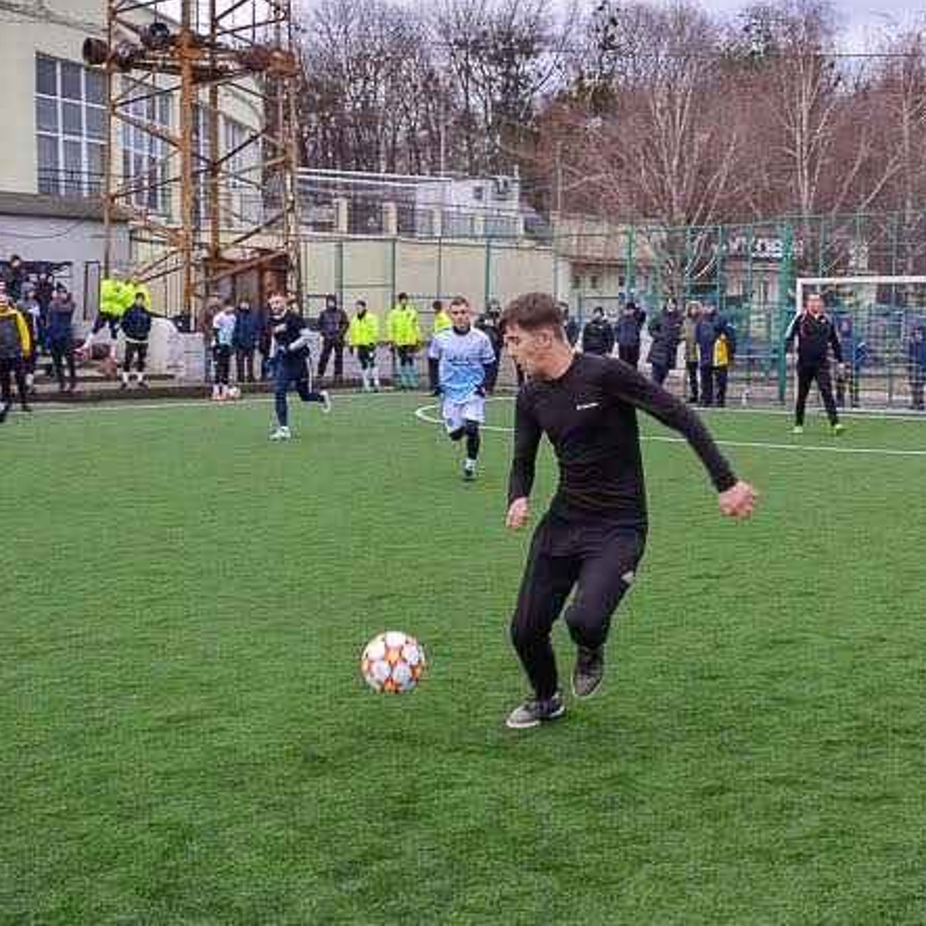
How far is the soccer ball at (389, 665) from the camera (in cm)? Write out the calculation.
Edges: (360, 661), (425, 661)
Actual span ≈ 28.3 cm
Span in the image = 425 - 360 = 65 px
Focal length ≈ 1400 px
Depth = focal length × actual span / span in the image = 1400 × 28.3 / 65 = 609.5 cm
